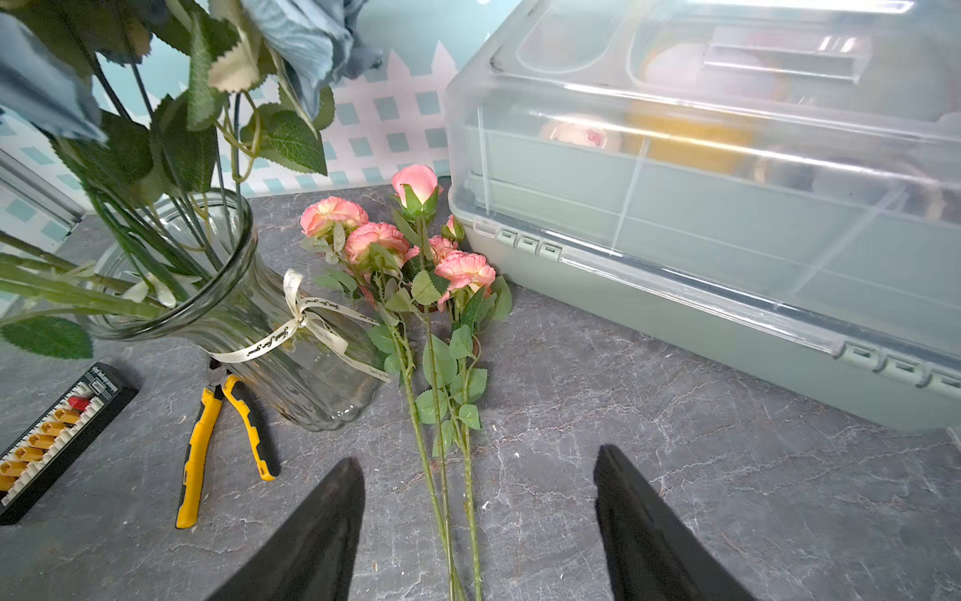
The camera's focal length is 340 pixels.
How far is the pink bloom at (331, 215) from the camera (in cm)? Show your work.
Physical size ≈ 7.3 cm
Edge pixels: (300, 220), (364, 210)
Apparent size = √((364 - 300)² + (220 - 210)²) = 65 px
Depth = focal length · physical size / apparent size = 340 · 7.3 / 65 = 38.2 cm
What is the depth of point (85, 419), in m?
0.374
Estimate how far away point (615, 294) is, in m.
0.303
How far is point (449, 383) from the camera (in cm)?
32.8
